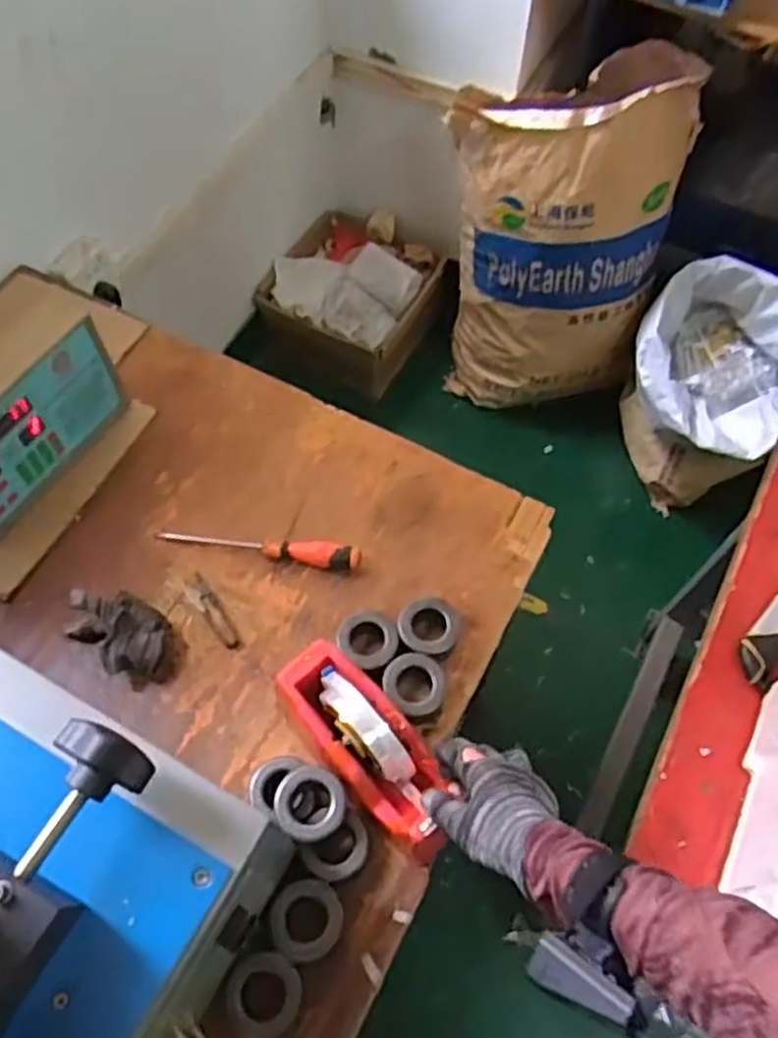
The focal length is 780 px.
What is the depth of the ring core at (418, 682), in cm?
76.1
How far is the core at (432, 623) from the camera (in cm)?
79.0
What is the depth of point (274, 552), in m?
0.825
